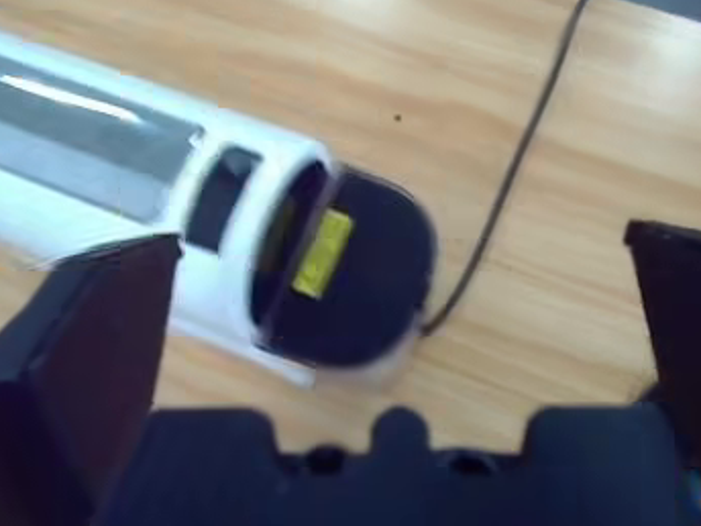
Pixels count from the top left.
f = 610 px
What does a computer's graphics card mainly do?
Renders images for the display
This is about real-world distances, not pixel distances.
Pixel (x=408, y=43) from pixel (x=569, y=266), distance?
Around 245 millimeters.
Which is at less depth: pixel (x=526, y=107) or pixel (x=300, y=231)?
Pixel (x=300, y=231).
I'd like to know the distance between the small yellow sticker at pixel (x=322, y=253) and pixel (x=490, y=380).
Around 202 millimeters.
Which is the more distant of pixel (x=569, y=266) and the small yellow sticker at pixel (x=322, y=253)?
Pixel (x=569, y=266).
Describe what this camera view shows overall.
The view looks down past dark gripper parts at a light wood-grain surface. A long white device with a clear panel lies across the left side, and its rounded end has a dark top. The picture is somewhat blurry.
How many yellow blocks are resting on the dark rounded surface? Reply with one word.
One
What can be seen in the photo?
White device, yellow block, dark cable, gripper parts, wood-grain surface
